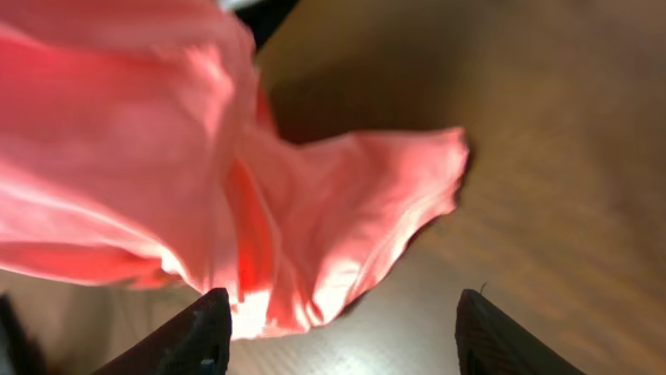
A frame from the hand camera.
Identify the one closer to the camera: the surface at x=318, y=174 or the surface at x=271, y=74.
the surface at x=318, y=174

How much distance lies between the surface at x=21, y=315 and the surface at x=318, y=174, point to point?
approximately 18.5 in

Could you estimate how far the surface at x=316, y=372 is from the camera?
approximately 12.7 in

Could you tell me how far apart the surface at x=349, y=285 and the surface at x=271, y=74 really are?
approximately 10.0 in

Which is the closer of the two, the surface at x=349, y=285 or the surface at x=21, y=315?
the surface at x=349, y=285

